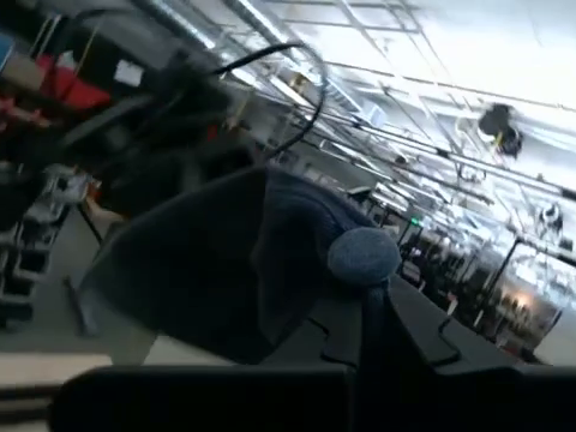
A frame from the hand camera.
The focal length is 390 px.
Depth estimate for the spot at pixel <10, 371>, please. The spot at pixel <10, 371> sits about 31.7 inches away.
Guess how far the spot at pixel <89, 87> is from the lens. Depth: 81.5 inches.
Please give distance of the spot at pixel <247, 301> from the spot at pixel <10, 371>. That's roughly 35.0 inches.
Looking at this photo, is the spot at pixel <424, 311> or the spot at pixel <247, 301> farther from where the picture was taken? The spot at pixel <247, 301> is the farther one.
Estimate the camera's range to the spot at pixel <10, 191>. Somewhere near 21.0 inches.
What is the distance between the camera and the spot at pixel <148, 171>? About 10.9 inches.
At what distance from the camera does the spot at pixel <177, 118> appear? Roughly 13.6 inches from the viewpoint.
